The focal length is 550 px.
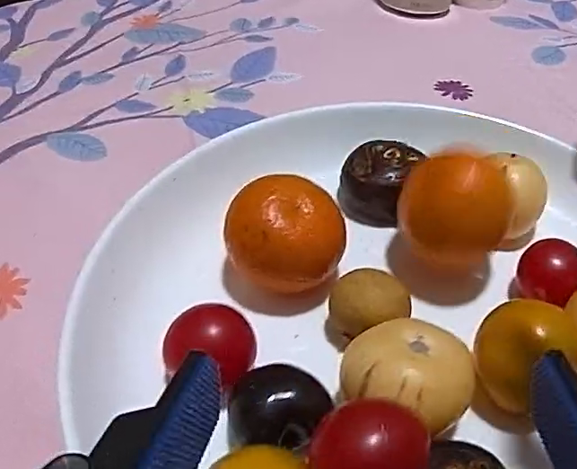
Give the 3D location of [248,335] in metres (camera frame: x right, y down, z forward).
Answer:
(-0.013, 0.032, 0.177)

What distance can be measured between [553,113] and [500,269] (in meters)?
0.17

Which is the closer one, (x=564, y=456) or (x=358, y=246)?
(x=564, y=456)

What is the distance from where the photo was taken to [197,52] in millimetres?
390

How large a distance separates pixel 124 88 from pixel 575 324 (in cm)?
31.1

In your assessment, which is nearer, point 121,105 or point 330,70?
point 121,105

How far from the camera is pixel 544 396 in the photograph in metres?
0.10

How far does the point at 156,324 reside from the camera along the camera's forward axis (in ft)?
0.65

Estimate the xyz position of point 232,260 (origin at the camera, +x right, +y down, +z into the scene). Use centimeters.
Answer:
(-2.1, 0.9, 20.5)

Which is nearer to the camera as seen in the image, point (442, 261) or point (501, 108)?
point (442, 261)

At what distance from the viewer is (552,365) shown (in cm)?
10.2

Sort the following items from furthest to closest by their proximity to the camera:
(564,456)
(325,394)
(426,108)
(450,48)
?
(450,48) → (426,108) → (325,394) → (564,456)

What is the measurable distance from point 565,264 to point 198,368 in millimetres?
153

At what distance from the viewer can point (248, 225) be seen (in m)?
0.20

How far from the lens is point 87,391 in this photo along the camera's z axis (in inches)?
6.30

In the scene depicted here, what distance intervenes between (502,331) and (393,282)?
44 millimetres

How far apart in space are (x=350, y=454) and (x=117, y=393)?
0.270ft

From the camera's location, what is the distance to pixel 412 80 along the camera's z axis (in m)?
0.36

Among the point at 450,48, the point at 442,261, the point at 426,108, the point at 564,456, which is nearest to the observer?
the point at 564,456

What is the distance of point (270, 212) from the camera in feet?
0.64

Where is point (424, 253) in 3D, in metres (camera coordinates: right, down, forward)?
(0.051, 0.007, 0.205)

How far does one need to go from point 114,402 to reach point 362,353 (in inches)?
3.19

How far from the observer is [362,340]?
0.536ft
